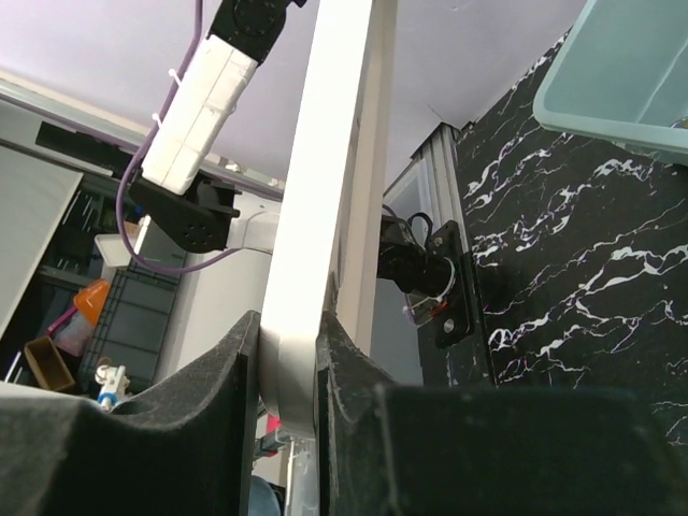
Prompt: I'm trying to figure out if point x=212, y=302 or point x=417, y=233 is closer to the camera. Which? Answer in JSON.
Response: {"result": "point x=417, y=233"}

Prompt: I want to know how far point x=200, y=209 is from the camera. In millimetres, please. Answer in JSON.
Response: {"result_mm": 523}

Prompt: What distance separates point x=401, y=231 from the camera? In millimetres, please. Answer in JSON.
Response: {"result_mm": 638}

Prompt: Judging from the image, how far is point x=243, y=46 from point x=13, y=133? In millimetres, please. Answer in JSON.
Response: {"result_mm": 3426}

Prompt: Tell me whether point x=13, y=133 is closer to the camera than point x=275, y=204. Answer in JSON.
Response: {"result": false}

Prompt: What distance is point x=243, y=46 from the camera at? In millimetres, please. Answer in JSON.
Response: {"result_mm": 438}

Prompt: Find the distance between point x=200, y=209 and point x=275, y=204. In millimetres, please. Answer in JSON.
Response: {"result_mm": 102}

